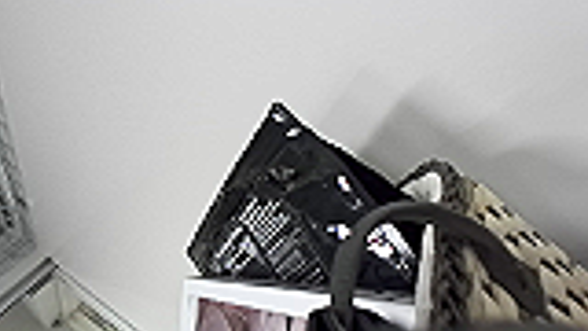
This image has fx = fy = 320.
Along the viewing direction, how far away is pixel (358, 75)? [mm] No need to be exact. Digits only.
277
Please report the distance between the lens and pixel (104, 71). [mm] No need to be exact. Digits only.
433
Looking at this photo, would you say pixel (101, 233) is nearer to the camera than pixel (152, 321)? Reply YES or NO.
YES
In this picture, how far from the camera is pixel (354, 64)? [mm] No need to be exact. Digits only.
273
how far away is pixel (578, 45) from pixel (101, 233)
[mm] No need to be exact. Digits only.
931
